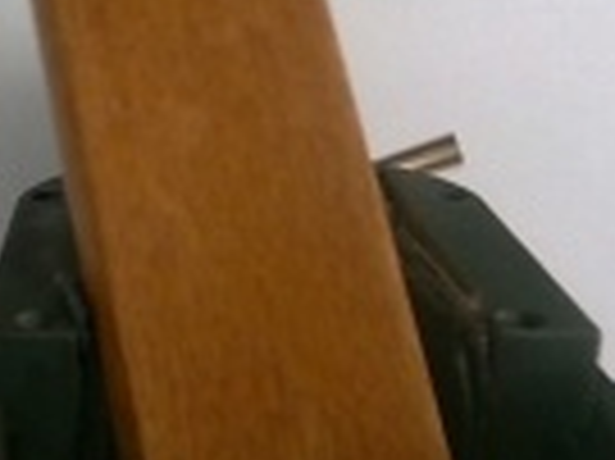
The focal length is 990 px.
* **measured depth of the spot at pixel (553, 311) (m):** 0.08
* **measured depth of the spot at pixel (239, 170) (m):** 0.08
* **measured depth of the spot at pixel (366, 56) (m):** 0.30
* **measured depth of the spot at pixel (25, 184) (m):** 0.23
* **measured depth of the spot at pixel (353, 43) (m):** 0.30
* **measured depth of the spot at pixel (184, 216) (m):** 0.08
